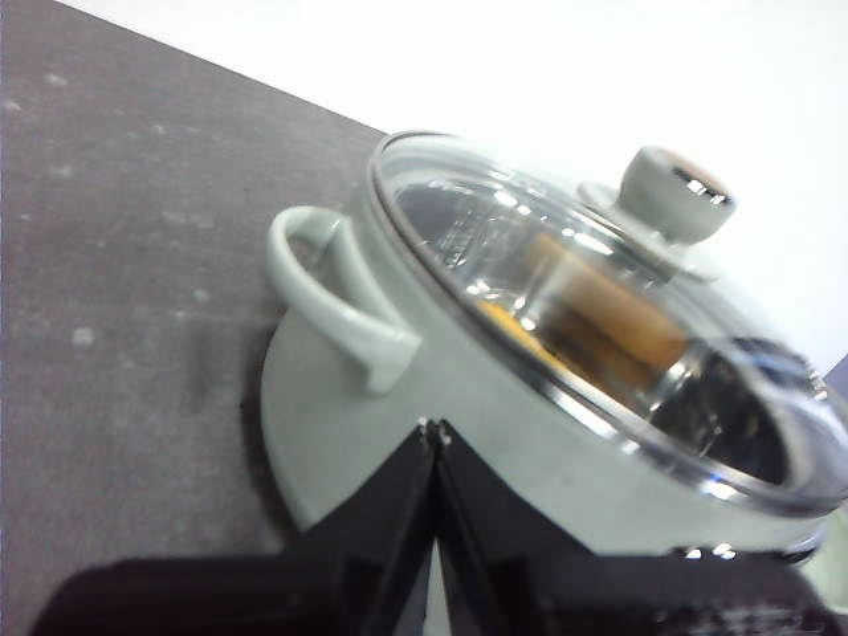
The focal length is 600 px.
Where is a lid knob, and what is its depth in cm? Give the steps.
Pixel: (679, 199)
Endpoints: (628, 166), (718, 227)
Apparent size = √((718 - 628)² + (227 - 166)²) = 109 px
Real size ≈ 4.3 cm
Distance from the camera = focal length × real size / apparent size = 600 × 4.3 / 109 = 23.7 cm
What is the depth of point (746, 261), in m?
1.159
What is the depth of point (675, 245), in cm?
24.0
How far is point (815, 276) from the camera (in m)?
1.255
